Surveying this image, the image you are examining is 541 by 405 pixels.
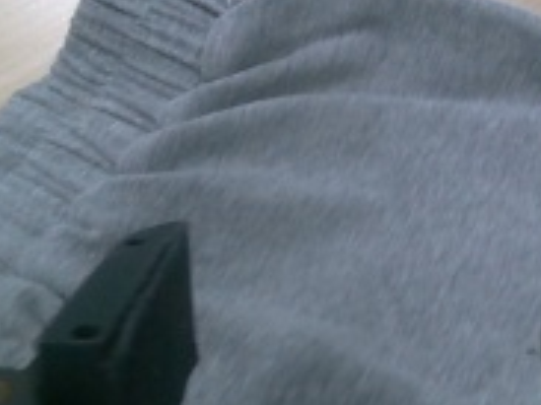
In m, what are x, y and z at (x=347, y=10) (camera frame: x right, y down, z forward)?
(0.025, -0.063, 0.211)

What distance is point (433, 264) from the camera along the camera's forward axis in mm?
174

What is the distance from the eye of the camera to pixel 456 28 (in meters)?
0.207

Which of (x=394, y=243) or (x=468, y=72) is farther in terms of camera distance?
(x=468, y=72)

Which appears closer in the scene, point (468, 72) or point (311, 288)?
point (311, 288)

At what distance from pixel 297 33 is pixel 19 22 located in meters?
0.129

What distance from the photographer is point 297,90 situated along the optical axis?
205 millimetres

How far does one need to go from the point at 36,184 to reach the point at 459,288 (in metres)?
0.123

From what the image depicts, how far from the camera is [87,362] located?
6.6 centimetres

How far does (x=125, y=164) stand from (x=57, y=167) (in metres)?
0.020

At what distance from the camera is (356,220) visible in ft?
0.596

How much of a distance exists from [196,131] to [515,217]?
0.096 meters

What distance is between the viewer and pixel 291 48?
21.0cm

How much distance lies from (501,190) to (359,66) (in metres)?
0.060

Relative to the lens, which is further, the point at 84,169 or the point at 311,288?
the point at 84,169

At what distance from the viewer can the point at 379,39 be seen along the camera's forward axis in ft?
0.689

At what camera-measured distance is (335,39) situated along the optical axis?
8.25 inches

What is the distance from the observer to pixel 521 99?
20.3 cm

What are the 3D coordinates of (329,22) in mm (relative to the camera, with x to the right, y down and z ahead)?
(20, -59, 211)

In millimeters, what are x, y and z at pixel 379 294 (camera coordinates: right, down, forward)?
(29, 25, 169)

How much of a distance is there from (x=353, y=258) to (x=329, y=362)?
0.153 feet
